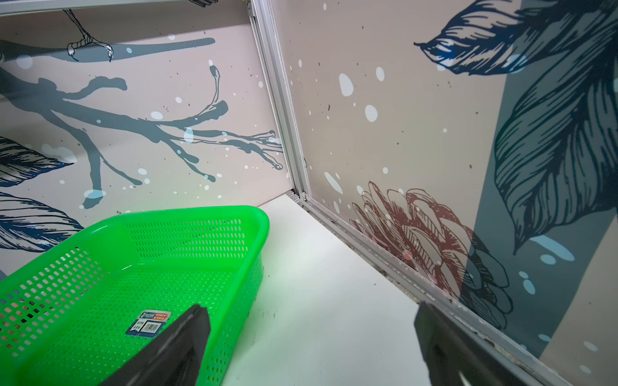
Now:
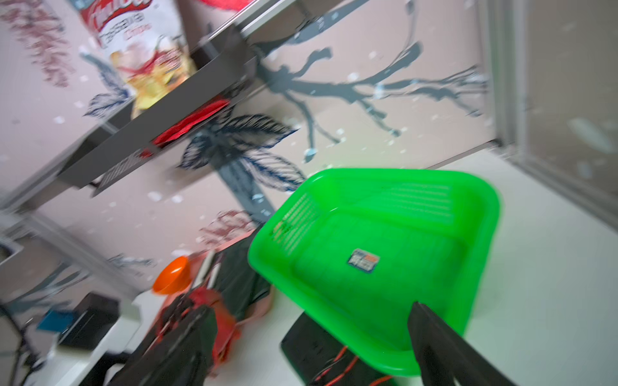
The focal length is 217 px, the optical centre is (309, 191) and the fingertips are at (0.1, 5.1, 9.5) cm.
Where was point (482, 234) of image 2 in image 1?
[249, 252]
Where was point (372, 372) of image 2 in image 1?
out of view
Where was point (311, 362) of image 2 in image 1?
out of view
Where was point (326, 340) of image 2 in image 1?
out of view
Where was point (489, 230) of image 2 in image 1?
[258, 247]
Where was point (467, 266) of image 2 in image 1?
[229, 283]
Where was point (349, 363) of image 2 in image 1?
out of view
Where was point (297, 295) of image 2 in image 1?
out of view
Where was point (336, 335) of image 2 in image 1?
out of view
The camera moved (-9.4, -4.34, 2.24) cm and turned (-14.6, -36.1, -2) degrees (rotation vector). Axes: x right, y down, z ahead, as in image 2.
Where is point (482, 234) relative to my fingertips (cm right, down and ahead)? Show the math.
Match in image 1: (249, 252)
Lens distortion: small
Without the rotation = (249, 252) rotated by (14.6, 36.1, 2) degrees = (390, 195)
Disparity in x = 390 - 482 = -92 px
Pixels from centre = 390 - 309 = 81 px
Depth = (focal length · move right - pixels from centre · move ahead) / disparity = (217 · (-9.4) - 81 · 2.24) / (-92) = (-2039.8 - 181.44) / (-92) = -2221.24 / (-92) = 24.1 cm
Right of the camera ≈ 19.3 cm
Down from the camera ≈ 4.6 cm
Offset = (right, down, depth) - fingertips = (19.3, 4.6, 24.1) - (0.1, 5.1, 9.5) = (19.2, -0.5, 14.6) cm
Between the fingers? no
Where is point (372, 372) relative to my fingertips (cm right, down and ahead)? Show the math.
Match in image 1: out of view, so can't triangulate
Depth ≈ 24.4 cm
Right of the camera ≈ 7.0 cm
Down from the camera ≈ 19.2 cm
Offset = (right, down, depth) - fingertips = (7.0, 19.2, 24.4) - (0.1, 5.1, 9.5) = (6.9, 14.1, 14.9) cm
Between the fingers? no
